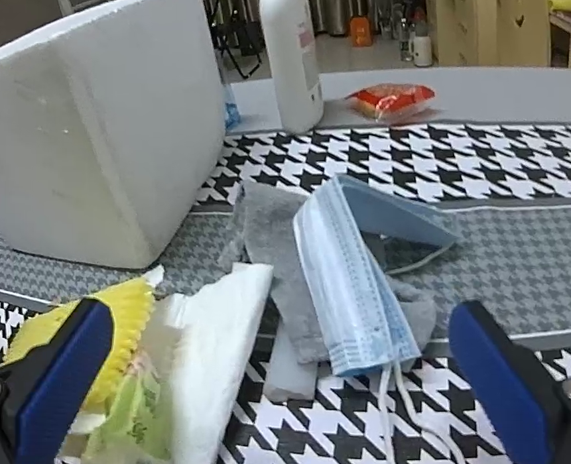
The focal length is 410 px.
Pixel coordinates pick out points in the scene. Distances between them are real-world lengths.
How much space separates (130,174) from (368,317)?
0.160 m

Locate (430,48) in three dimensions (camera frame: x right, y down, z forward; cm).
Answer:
(100.8, -123.8, 245.7)

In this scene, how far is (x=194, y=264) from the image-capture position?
26.2cm

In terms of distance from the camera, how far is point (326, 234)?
181mm

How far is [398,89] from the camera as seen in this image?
0.363 metres

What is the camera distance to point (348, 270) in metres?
0.168

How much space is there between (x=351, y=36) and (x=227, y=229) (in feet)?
10.831

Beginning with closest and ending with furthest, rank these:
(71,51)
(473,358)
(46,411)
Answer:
(46,411)
(473,358)
(71,51)

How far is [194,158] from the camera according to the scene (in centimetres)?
30.9

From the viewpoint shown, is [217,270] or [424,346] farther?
[217,270]

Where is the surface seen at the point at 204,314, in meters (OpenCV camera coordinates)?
(-0.041, 0.043, 0.203)

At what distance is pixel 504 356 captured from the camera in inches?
3.26

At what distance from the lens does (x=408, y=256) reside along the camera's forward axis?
236 millimetres

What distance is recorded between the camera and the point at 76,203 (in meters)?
0.233

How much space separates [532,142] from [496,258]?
155 mm

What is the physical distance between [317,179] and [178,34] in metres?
0.155

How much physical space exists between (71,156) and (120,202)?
4.0cm

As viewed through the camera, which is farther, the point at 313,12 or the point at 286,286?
the point at 313,12

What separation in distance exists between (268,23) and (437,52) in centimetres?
252.3

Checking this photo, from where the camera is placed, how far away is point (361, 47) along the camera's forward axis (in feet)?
10.071

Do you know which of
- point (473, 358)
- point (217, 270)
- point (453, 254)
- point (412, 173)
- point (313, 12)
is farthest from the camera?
point (313, 12)

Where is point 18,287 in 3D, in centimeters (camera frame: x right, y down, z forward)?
(-20.8, 4.9, 26.8)

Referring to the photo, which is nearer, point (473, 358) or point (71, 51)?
point (473, 358)
